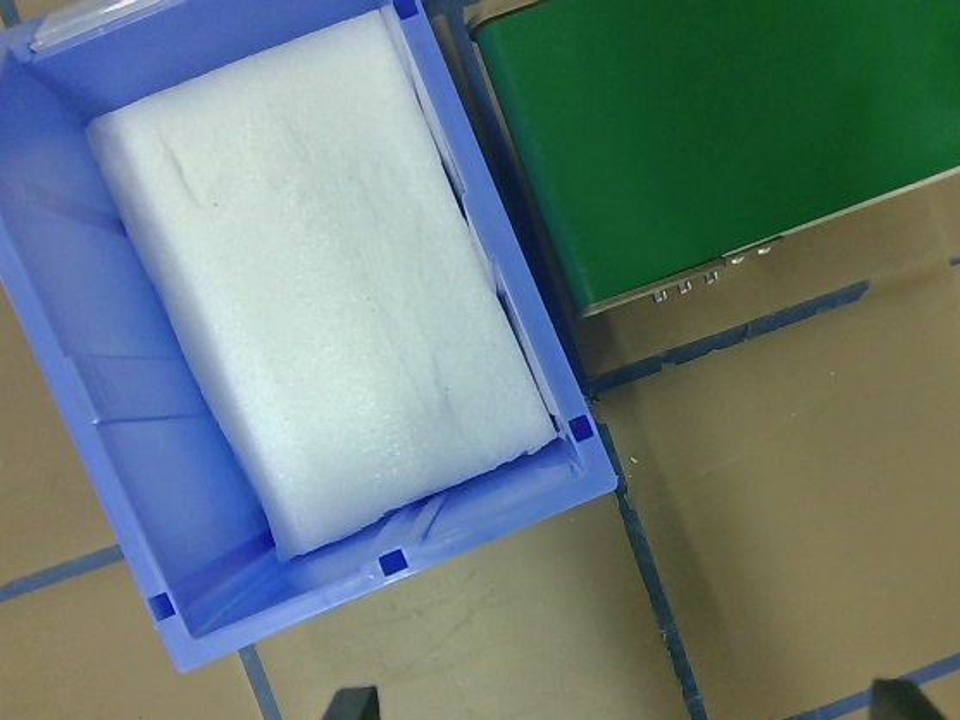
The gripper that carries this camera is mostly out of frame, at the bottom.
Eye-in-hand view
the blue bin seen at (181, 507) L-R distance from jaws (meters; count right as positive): -0.185
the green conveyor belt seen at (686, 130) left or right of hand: right
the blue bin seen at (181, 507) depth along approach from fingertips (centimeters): 20.6
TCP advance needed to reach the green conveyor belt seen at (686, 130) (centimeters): 25.8
